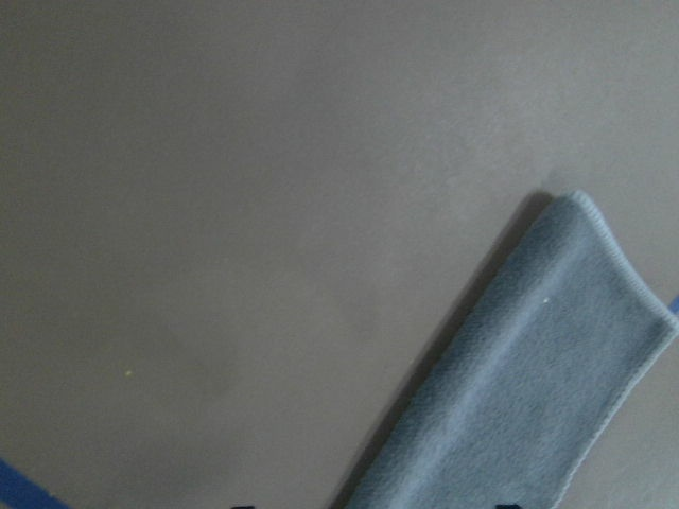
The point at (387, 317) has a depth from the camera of 22.0 cm.
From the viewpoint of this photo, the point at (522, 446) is 26.1 cm away.
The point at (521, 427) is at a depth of 25.9 cm.
